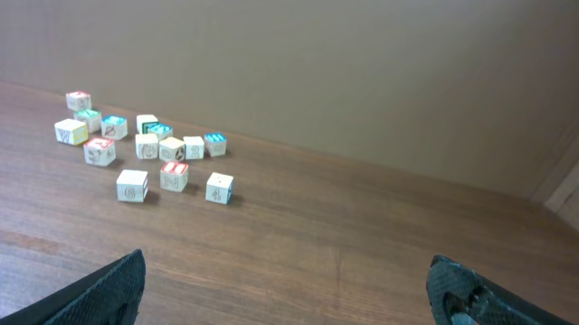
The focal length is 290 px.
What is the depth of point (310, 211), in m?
0.434
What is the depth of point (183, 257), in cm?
31.2
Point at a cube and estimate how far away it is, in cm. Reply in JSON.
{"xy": [131, 181], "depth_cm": 36.3}
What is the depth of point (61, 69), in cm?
61.1
